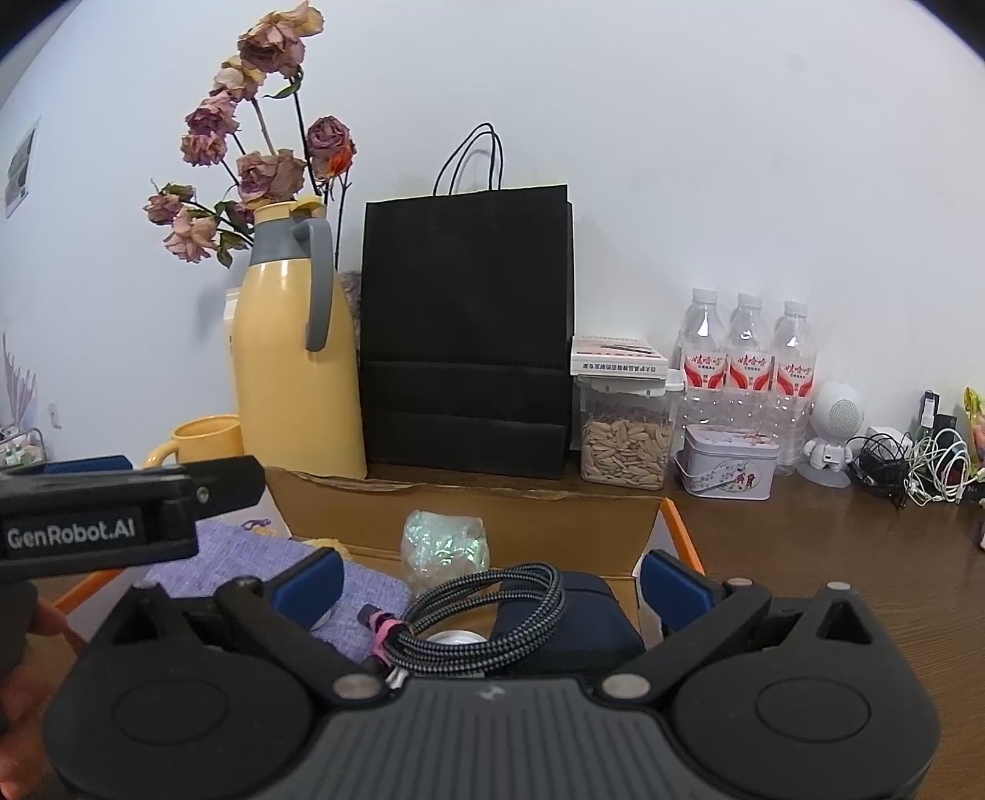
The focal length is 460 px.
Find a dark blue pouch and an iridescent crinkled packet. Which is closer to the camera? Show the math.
Dark blue pouch: pixel (591, 622), depth ≈ 19.0 cm
Iridescent crinkled packet: pixel (444, 545), depth ≈ 28.8 cm
Comparison: 19.0 < 28.8
Answer: dark blue pouch
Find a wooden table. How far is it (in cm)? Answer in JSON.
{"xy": [801, 554], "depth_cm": 34.4}
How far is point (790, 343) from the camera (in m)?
0.481
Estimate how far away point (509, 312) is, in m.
0.486
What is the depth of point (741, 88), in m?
0.410
